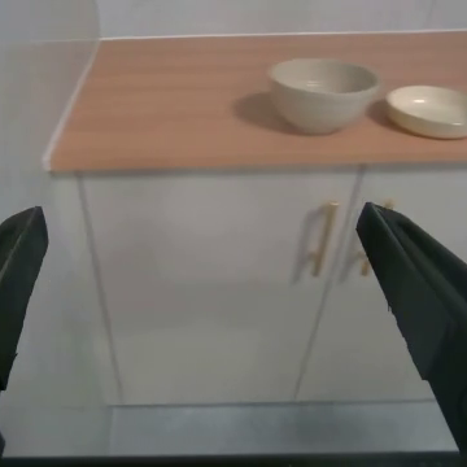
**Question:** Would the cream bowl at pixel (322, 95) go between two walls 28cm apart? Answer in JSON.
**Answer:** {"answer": true}

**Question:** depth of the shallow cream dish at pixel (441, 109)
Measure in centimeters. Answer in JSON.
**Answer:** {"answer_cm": 62.5}

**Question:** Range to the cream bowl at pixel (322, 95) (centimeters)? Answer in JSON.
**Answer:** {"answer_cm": 50.8}

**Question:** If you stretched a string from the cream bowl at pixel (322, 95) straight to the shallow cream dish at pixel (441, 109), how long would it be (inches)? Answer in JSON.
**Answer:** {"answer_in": 9.8}

